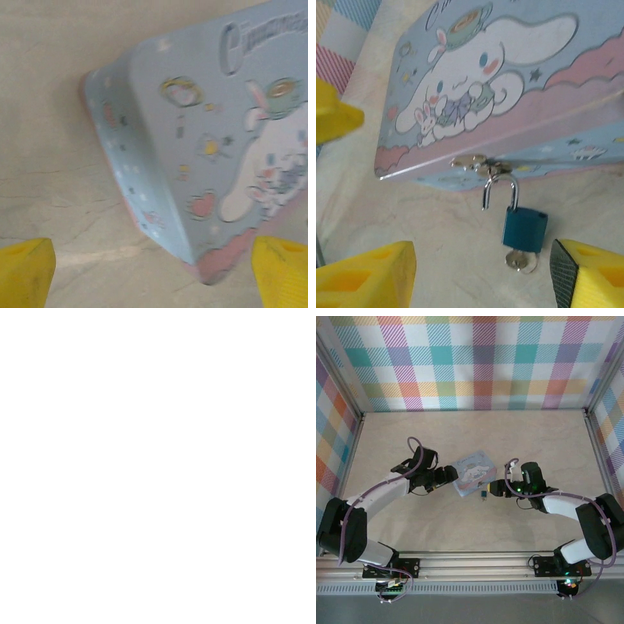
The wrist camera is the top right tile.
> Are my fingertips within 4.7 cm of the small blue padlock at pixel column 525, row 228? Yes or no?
no
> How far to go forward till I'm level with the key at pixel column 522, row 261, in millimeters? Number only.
50
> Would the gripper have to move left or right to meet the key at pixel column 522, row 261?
right
